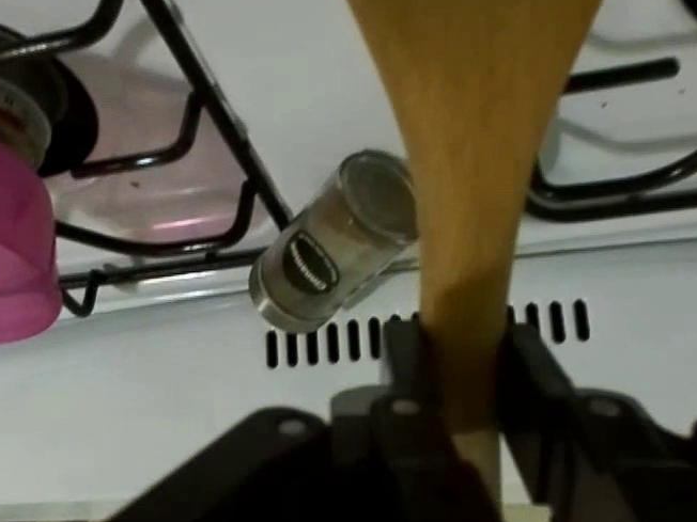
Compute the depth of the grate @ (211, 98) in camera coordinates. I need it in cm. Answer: 30.3 centimetres
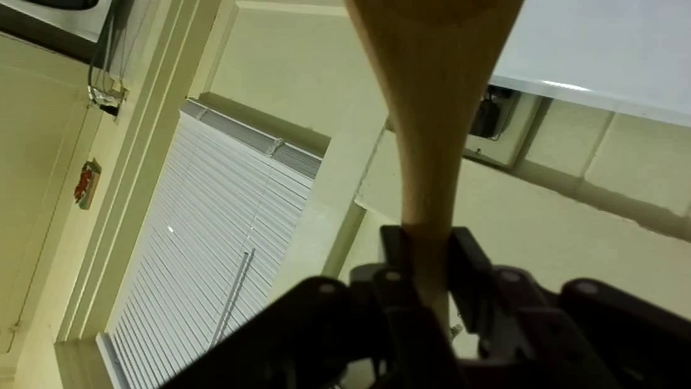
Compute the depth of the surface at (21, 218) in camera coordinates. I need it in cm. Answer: 150.0 centimetres
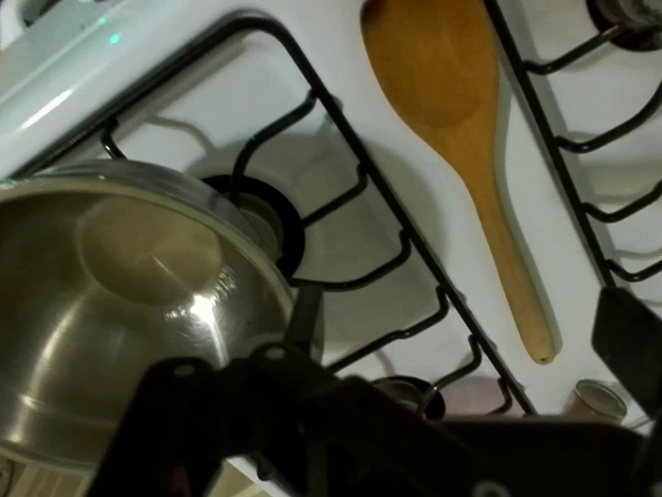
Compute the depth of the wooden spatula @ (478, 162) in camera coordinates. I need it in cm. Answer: 31.7 centimetres
